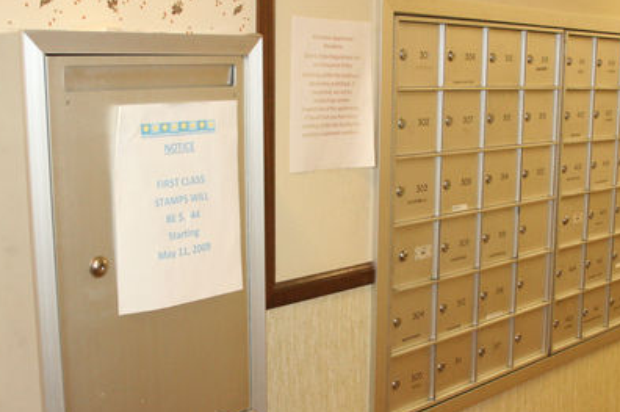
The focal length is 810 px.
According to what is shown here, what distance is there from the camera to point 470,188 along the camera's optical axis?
1.81 meters

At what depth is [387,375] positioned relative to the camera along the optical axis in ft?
5.55

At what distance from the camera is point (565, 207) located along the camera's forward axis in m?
2.09

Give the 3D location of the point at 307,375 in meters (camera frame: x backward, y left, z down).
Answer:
(-1.56, 0.00, 0.33)

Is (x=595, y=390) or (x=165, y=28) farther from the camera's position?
(x=595, y=390)

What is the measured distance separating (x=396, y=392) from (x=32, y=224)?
1.01 m

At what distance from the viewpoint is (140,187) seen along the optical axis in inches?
40.3

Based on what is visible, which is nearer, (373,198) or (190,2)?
(190,2)

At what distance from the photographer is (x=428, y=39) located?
65.5 inches

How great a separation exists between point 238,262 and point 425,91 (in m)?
0.69

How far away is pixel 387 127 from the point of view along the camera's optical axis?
1.60 m

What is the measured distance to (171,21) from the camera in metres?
1.21

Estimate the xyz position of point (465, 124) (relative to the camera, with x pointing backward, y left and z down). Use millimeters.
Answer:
(-1771, -342, -179)

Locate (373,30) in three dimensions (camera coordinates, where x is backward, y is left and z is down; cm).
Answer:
(-156, -12, -34)

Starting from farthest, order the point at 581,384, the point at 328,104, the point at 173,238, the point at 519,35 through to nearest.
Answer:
the point at 581,384
the point at 519,35
the point at 328,104
the point at 173,238

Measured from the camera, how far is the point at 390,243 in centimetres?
166

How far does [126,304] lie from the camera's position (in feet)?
3.40

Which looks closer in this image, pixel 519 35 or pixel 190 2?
pixel 190 2

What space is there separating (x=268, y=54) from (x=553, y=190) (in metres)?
0.97

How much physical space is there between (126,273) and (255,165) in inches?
9.6

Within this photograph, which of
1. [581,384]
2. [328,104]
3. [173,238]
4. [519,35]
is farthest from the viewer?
[581,384]

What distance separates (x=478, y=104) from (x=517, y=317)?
0.56 m

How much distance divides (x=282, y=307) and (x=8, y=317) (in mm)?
587
